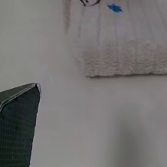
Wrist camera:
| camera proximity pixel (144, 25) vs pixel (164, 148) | Pixel (164, 148). |
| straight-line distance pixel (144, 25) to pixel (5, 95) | 0.16 meters. |
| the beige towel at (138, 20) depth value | 0.23 meters. |
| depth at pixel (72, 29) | 0.23 meters. |
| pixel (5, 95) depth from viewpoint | 0.09 meters. |
